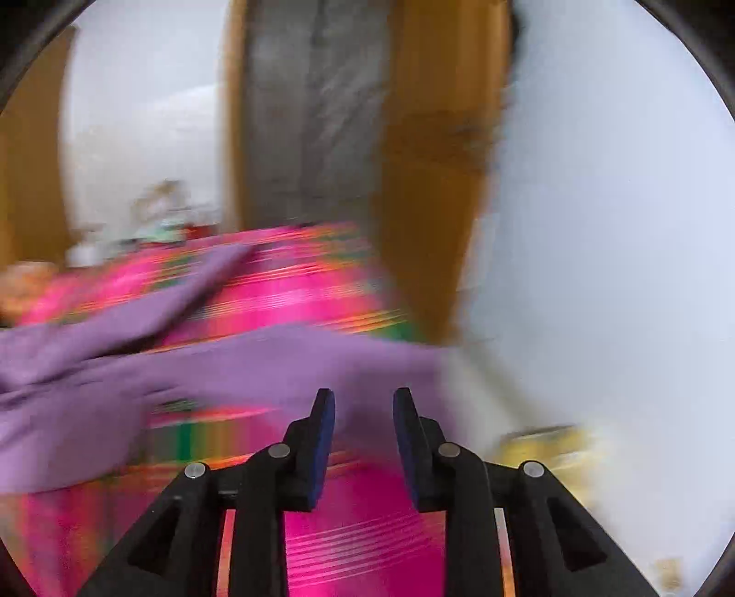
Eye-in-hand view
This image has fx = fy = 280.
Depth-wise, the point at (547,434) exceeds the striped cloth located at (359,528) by fifty-six centimetres.
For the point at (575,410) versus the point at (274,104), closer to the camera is the point at (575,410).
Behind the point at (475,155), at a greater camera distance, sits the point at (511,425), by twenty-four centimetres.
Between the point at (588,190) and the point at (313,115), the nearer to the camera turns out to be the point at (588,190).
